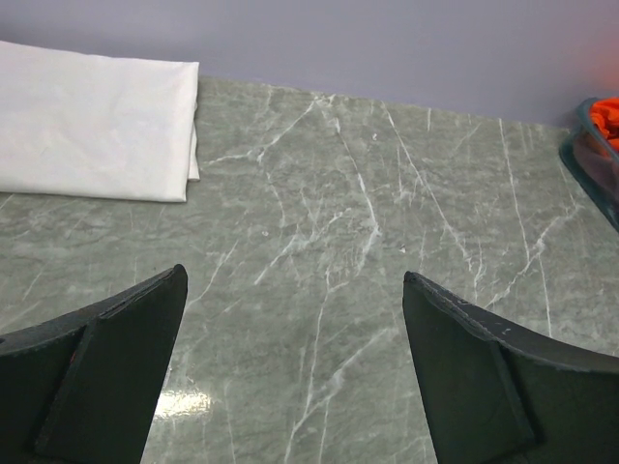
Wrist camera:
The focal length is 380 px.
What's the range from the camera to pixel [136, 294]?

11.3 cm

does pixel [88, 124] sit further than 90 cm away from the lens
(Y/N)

N

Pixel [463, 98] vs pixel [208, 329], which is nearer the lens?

pixel [208, 329]

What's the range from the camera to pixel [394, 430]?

36.9 cm

